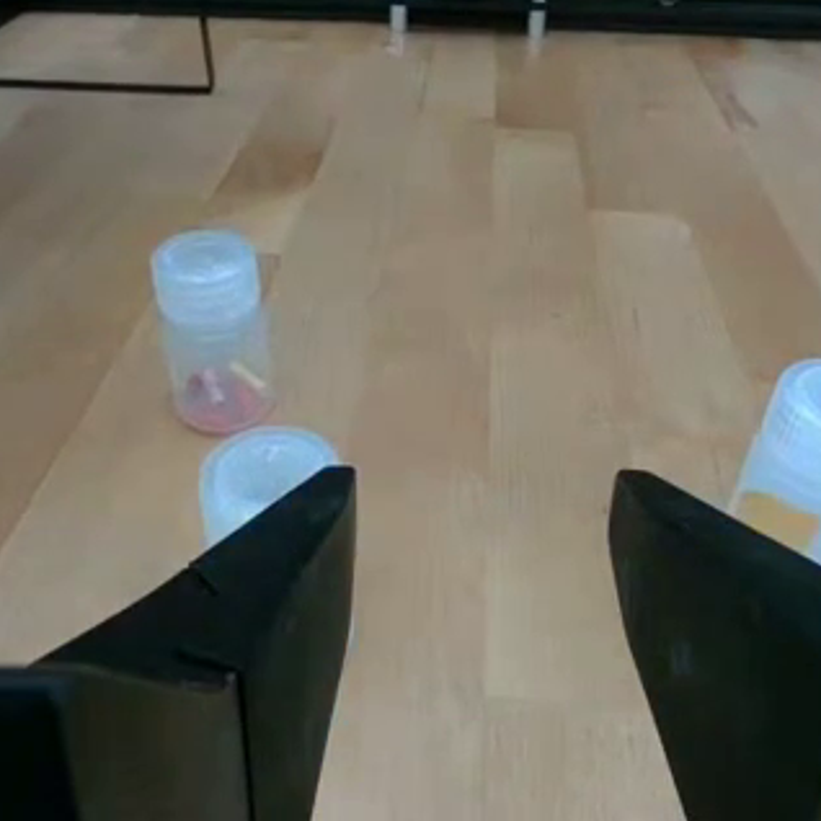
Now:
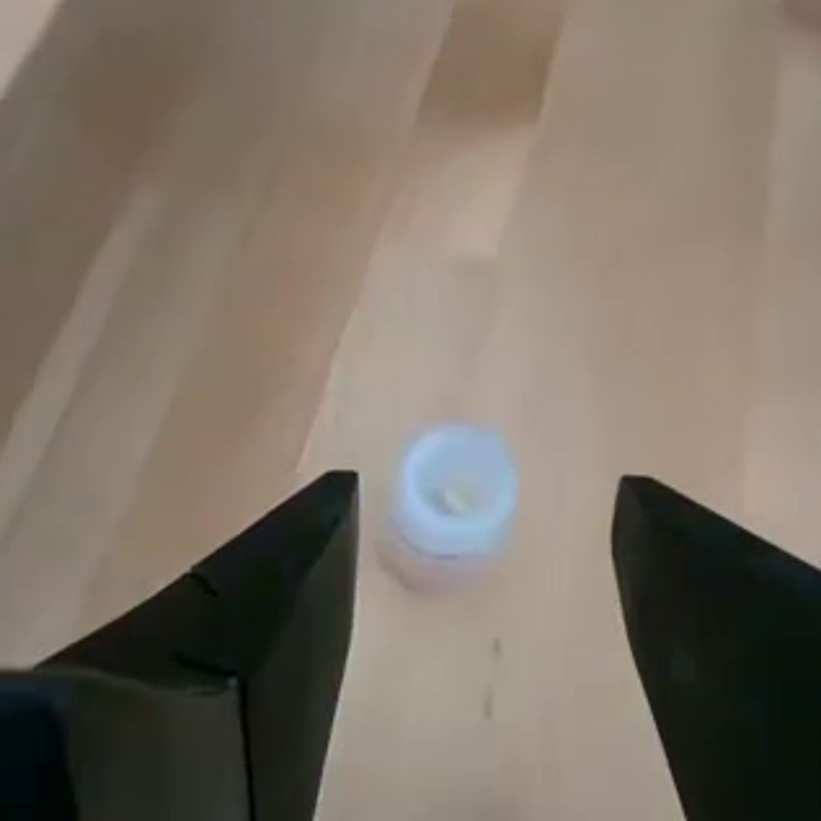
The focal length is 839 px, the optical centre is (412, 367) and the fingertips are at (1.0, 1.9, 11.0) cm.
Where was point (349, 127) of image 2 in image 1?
[160, 198]
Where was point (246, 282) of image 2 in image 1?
[66, 283]
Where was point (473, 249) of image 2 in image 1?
[261, 250]
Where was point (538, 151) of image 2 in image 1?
[312, 199]
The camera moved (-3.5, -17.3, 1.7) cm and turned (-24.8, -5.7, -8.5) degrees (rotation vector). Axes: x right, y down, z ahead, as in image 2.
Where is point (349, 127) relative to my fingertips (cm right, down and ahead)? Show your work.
Same point in image 1: (160, 198)
Lens distortion: small
Without the rotation = (160, 198) rotated by (24.8, 5.7, 8.5) degrees = (268, -275)
Shift in y = -275 − 127 = -402 px
Pixels from centre = -275 − 367 = -642 px
Depth = (focal length × move down − pixels from centre × move ahead) / shift = (839 × (-17.3) − (-642) × 1.7) / (-402) = (-14514.7 − (-1091.4)) / (-402) = -13423.3 / (-402) = 33.4 cm
Right of the camera = (x − centre x) × depth / focal length = (349 − 412) × 33.4 / 839 = -2.5 cm
Down from the camera = (y − centre y) × depth / focal length = (127 − 367) × 33.4 / 839 = -9.6 cm
Offset = (right, down, depth) − fingertips = (-2.5, -9.6, 33.4) − (1.0, 1.9, 11.0) = (-3.5, -11.5, 22.4) cm
Between the fingers? no
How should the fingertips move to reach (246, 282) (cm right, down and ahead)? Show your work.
Same point in image 1: (66, 283)
Lens distortion: small
Without the rotation = (66, 283) rotated by (24.8, 5.7, 8.5) degrees = (160, -170)
Shift in y = -170 − 282 = -452 px
Pixels from centre = -170 − 367 = -537 px
Depth = (focal length × move down − pixels from centre × move ahead) / shift = (839 × (-17.3) − (-537) × 1.7) / (-452) = (-14514.7 − (-912.9)) / (-452) = -13601.8 / (-452) = 30.1 cm
Right of the camera = (x − centre x) × depth / focal length = (246 − 412) × 30.1 / 839 = -6.0 cm
Down from the camera = (y − centre y) × depth / focal length = (282 − 367) × 30.1 / 839 = -3.0 cm
Offset = (right, down, depth) − fingertips = (-6.0, -3.0, 30.1) − (1.0, 1.9, 11.0) = (-7.0, -4.9, 19.1) cm
Between the fingers? no
